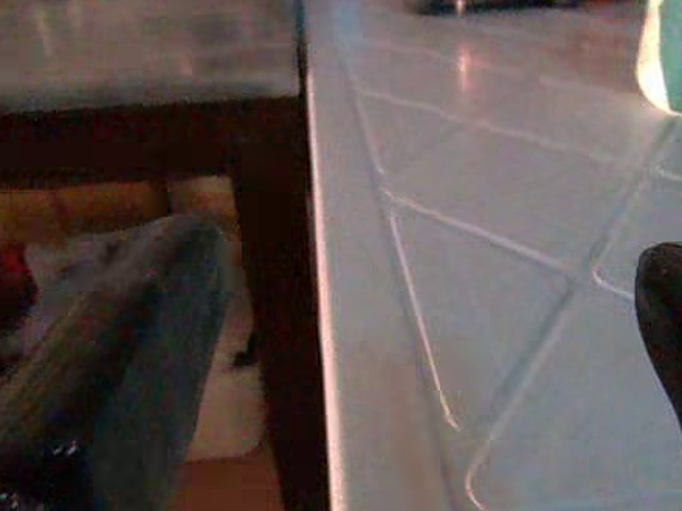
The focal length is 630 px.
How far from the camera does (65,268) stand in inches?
41.80

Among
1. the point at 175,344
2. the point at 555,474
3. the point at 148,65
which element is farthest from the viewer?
the point at 148,65

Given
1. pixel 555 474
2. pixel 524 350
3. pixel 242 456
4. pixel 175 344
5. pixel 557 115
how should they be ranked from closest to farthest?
pixel 175 344 → pixel 555 474 → pixel 524 350 → pixel 557 115 → pixel 242 456

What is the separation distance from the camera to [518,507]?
15.3cm

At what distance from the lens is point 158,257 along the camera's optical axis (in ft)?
0.279

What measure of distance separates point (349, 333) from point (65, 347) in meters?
0.147

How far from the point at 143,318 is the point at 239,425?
97.2 centimetres

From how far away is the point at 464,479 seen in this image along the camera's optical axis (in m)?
0.161

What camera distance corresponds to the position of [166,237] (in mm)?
92

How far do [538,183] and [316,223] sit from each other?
0.109m

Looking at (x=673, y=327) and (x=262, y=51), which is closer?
(x=673, y=327)

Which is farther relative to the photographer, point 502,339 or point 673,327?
point 502,339

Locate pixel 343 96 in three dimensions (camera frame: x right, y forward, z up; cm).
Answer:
(0.2, 41.7, 10.6)

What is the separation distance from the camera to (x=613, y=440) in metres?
0.168

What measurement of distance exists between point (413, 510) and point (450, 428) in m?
0.027

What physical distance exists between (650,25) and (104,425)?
39.4cm

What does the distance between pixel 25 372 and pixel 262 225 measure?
1.627ft

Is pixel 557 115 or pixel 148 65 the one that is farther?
pixel 148 65

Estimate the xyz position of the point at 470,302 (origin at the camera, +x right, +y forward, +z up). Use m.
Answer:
(0.046, 0.221, -0.016)

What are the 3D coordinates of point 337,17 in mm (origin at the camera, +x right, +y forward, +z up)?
(-3, 622, 239)

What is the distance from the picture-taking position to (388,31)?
0.563 meters

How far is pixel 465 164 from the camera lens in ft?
1.038

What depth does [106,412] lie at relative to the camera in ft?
0.212
